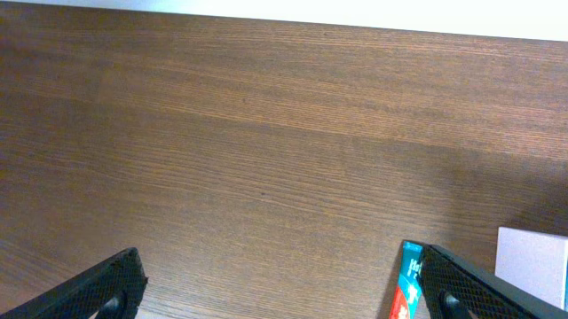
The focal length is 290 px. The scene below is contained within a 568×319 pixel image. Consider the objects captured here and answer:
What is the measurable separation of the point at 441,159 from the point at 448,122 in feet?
0.15

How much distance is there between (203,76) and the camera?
40.5 centimetres

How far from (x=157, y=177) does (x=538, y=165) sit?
1.566 feet

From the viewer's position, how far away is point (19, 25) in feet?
1.50

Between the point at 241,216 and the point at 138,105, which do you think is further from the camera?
the point at 138,105

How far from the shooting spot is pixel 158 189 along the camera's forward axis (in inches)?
15.41

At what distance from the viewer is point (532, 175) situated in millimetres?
336

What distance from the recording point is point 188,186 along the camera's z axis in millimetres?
387

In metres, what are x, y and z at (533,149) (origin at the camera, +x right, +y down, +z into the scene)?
(0.296, -0.013, 0.339)

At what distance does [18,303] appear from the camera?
15.55 inches

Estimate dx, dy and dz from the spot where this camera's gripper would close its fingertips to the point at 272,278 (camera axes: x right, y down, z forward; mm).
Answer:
(-14, 114, 263)

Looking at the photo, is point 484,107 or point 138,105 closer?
point 484,107

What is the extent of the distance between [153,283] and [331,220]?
246 millimetres

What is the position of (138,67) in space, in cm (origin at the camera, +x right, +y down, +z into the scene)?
(-21.5, -13.6, 41.9)

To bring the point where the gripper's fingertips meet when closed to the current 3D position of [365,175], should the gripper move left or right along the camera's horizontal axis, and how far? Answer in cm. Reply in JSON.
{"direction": "right", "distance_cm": 10.1}

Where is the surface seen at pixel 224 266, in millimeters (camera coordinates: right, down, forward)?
(-78, 135, 367)

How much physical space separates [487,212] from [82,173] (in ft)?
1.76

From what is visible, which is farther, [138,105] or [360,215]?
[138,105]

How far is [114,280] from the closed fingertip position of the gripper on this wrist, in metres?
0.05

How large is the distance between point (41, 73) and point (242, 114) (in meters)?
0.33

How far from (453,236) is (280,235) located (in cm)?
20.8

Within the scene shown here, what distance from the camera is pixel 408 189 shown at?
351mm

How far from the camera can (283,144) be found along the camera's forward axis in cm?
37.8

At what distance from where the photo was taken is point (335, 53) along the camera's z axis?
0.39 meters

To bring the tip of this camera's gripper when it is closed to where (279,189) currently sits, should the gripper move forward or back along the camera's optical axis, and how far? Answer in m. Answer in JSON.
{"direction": "forward", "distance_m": 0.276}
